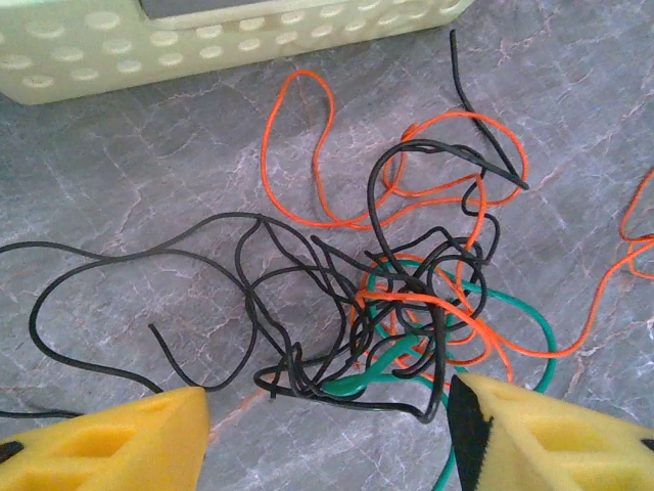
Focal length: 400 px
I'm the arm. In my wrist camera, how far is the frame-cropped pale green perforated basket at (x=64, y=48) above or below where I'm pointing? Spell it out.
seven centimetres up
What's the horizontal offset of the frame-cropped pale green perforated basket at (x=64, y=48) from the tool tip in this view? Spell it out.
eight centimetres to the left
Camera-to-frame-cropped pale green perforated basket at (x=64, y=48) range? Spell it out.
twelve centimetres
